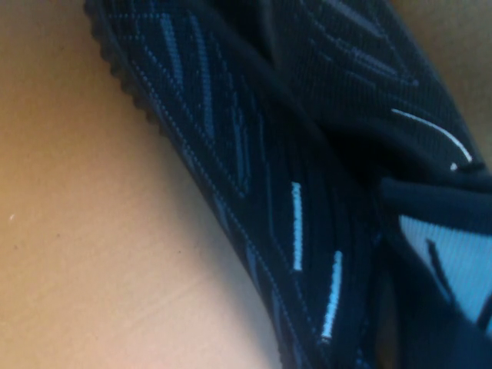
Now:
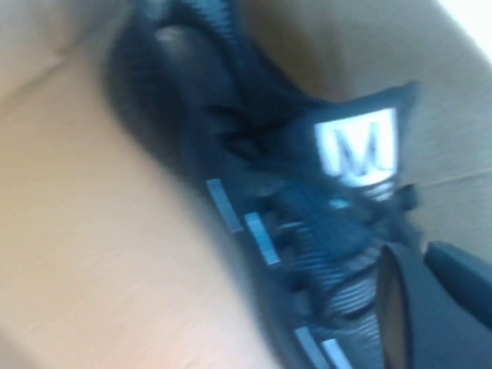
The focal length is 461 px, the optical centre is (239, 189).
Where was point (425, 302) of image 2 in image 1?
on the gripper
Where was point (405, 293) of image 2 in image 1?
on the gripper
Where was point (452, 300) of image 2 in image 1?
on the gripper
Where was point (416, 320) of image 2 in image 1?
on the gripper
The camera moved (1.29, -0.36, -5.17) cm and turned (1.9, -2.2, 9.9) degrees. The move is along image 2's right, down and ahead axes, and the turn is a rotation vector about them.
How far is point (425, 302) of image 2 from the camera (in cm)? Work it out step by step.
Match in image 1: it moves with the camera, so can't triangulate
Depth by eye ≈ 8.5 cm
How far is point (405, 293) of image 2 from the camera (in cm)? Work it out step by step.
Match in image 1: it moves with the camera, so can't triangulate
Depth by eye ≈ 9.2 cm
